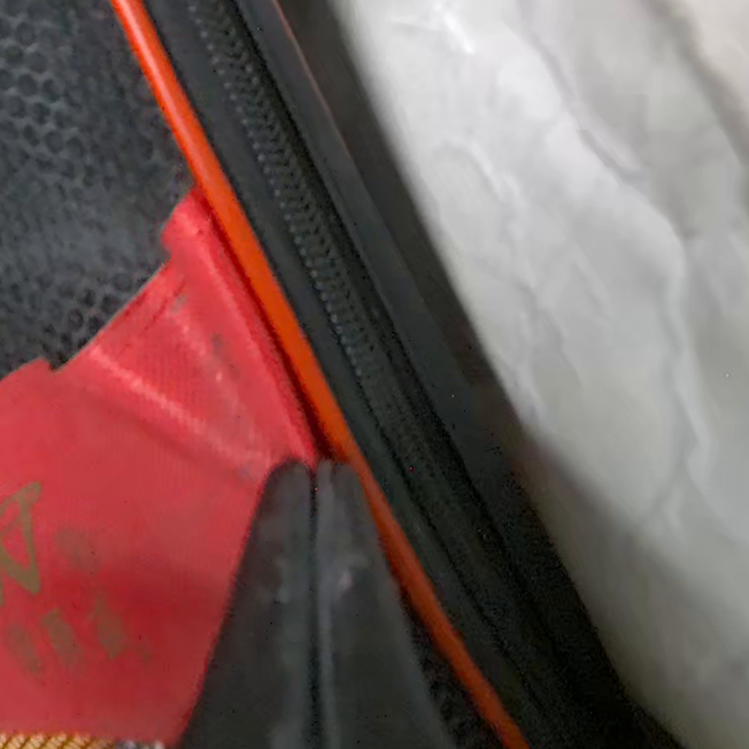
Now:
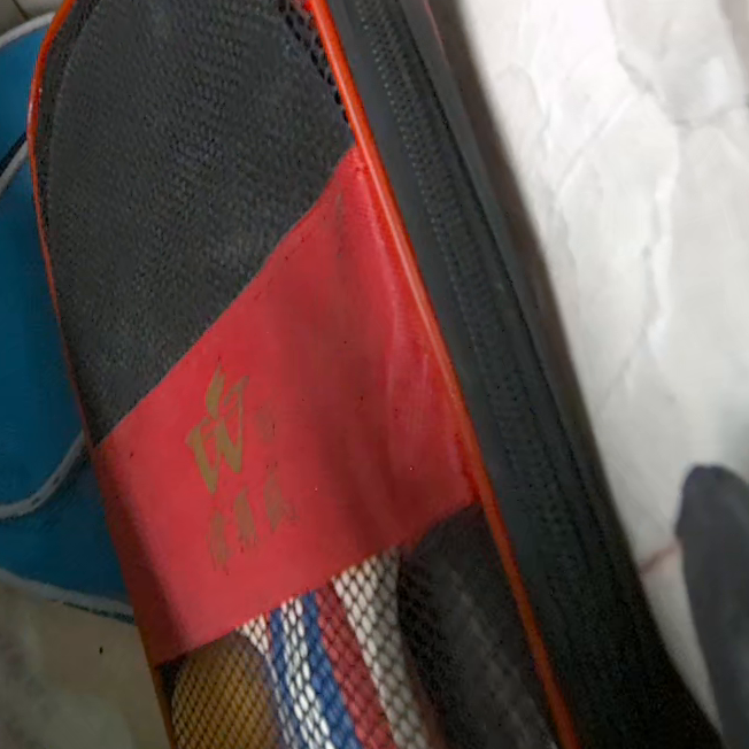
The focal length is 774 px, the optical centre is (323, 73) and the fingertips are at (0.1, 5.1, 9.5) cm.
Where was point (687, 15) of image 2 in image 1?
[663, 97]
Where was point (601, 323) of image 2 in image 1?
[622, 449]
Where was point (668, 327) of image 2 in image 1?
[711, 460]
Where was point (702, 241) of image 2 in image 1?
[735, 365]
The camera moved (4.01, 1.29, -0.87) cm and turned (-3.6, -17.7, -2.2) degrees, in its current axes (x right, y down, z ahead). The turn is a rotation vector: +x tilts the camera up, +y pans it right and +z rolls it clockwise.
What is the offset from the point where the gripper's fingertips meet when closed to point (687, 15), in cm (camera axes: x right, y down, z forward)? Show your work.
In image 1: (663, 97)
Lens distortion: small
Without the rotation = (663, 97) rotated by (3.6, 17.7, 2.2) degrees = (1005, 69)
Parallax in x = 1005 - 687 = 318 px
Pixels from centre = 1005 - 323 = 682 px
Depth = (focal length · move right - pixels from centre · move ahead) / parallax = (774 · 4.01 - 682 · (-0.87)) / 318 = (3103.74 - (-593.34)) / 318 = 3697.08 / 318 = 11.6 cm
Right of the camera = (x - centre x) · depth / focal length = (687 - 323) · 11.6 / 774 = 5.5 cm
Down from the camera = (y - centre y) · depth / focal length = (15 - 73) · 11.6 / 774 = -0.9 cm
From the fingertips = (right, down, depth) - fingertips = (5.5, -0.9, 11.6) - (0.1, 5.1, 9.5) = (5.4, -6.0, 2.1) cm
Between the fingers? no
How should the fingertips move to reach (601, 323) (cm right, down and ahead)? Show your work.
In image 1: (622, 449)
Lens distortion: small
Without the rotation = (622, 449) rotated by (3.6, 17.7, 2.2) degrees = (912, 472)
Parallax in x = 912 - 601 = 311 px
Pixels from centre = 912 - 323 = 589 px
Depth = (focal length · move right - pixels from centre · move ahead) / parallax = (774 · 4.01 - 589 · (-0.87)) / 311 = (3103.74 - (-512.43)) / 311 = 3616.17 / 311 = 11.6 cm
Right of the camera ≈ 4.2 cm
Down from the camera ≈ 3.5 cm
From the fingertips = (right, down, depth) - fingertips = (4.2, 3.5, 11.6) - (0.1, 5.1, 9.5) = (4.1, -1.6, 2.1) cm
Between the fingers? no
